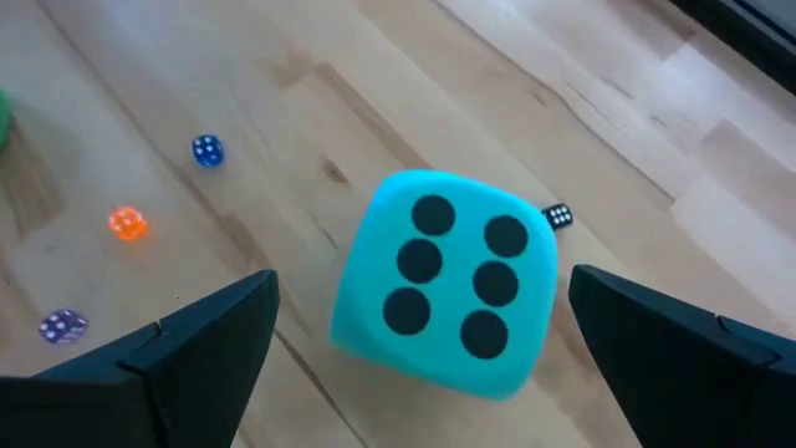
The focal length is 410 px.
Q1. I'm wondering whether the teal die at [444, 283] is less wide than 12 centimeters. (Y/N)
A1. Y

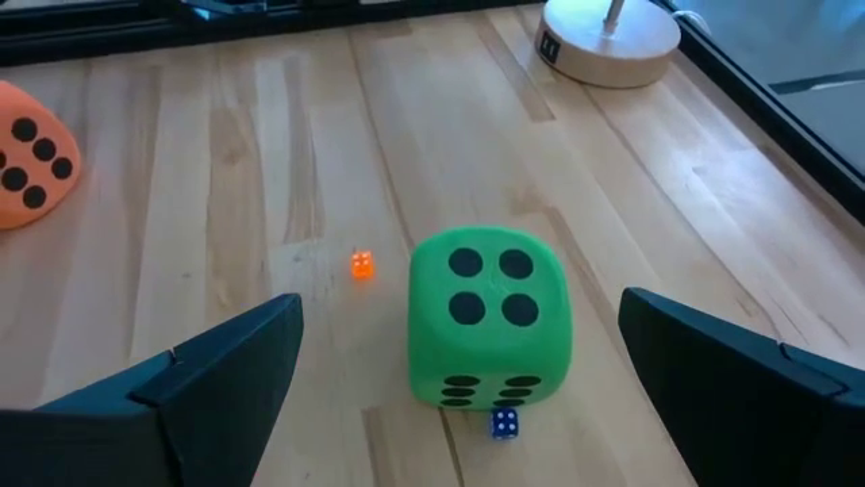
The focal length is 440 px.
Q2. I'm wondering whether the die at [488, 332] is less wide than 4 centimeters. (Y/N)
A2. N

